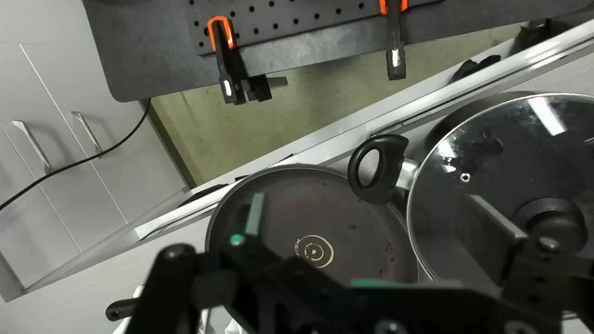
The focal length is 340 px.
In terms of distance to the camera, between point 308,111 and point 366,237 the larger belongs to point 308,111.
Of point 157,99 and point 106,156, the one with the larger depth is point 157,99.
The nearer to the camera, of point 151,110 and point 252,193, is point 252,193.
